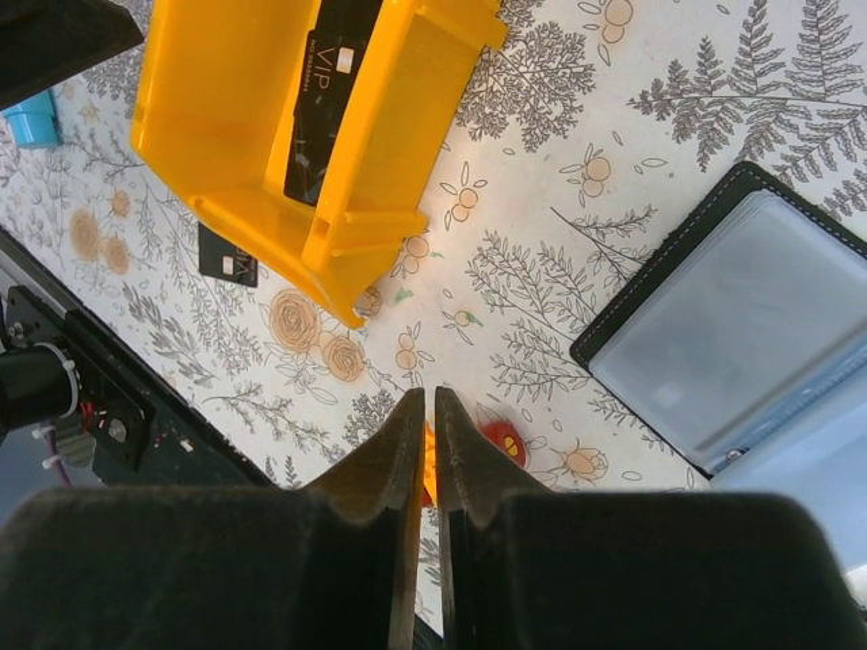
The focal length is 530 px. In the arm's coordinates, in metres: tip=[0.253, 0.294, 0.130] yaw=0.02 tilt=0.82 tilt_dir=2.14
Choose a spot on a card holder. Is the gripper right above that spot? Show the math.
Card holder: at (738, 325)
Where the gripper would land: (549, 333)
Error right in the picture ≈ 0.076 m
Error up in the picture ≈ 0.012 m
Picture right, in the arm's axes = (cos(yaw), sin(yaw)) = (cos(0.02), sin(0.02)) = (1.000, 0.020)
Picture up, in the arm's axes = (-sin(yaw), cos(yaw)) = (-0.020, 1.000)
Move = error right × picture right + error up × picture up = 0.076 × (1.000, 0.020) + 0.012 × (-0.020, 1.000) = (0.076, 0.014) m
Goal = tip + move = (0.253, 0.294) + (0.076, 0.014) = (0.329, 0.308) m
Distance to move = √(0.076² + 0.014²) = 0.077 m
Lined up (within 0.02 m)? 0.077 ≥ 0.02, so no
